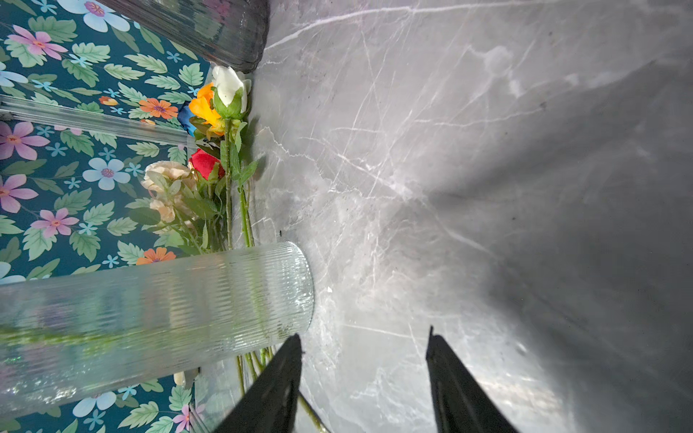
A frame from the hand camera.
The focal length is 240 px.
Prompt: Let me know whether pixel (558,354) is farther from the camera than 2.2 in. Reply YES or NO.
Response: YES

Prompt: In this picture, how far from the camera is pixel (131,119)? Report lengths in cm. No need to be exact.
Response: That's 70 cm.

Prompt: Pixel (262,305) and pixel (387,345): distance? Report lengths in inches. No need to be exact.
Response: Around 4 in.

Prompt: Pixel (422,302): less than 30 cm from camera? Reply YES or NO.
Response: YES

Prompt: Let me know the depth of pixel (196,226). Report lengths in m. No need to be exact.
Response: Its depth is about 0.42 m.

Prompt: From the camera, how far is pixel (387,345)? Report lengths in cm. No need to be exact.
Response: Approximately 15 cm.

